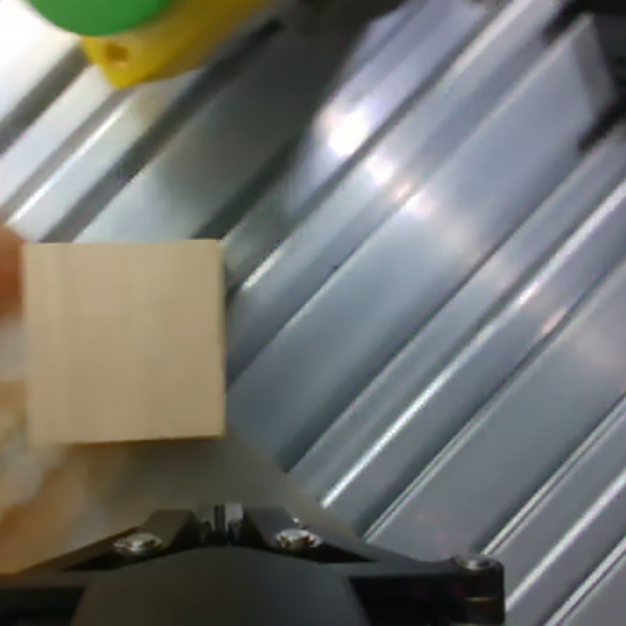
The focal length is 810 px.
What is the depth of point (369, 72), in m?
0.30
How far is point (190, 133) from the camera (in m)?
0.30
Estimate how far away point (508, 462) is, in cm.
31.4
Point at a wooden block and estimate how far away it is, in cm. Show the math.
Location: (122, 297)
Edges: (123, 244), (126, 441)
Apparent size = sqrt((126 - 123)^2 + (441 - 244)^2) = 197 px
Actual size: about 5.8 cm
Depth = focal length * actual size / apparent size = 810 * 5.8 / 197 = 23.8 cm
